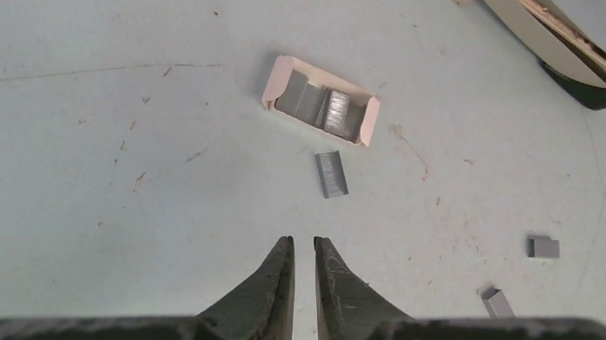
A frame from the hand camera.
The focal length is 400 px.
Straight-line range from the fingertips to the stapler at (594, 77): 26.4 cm.
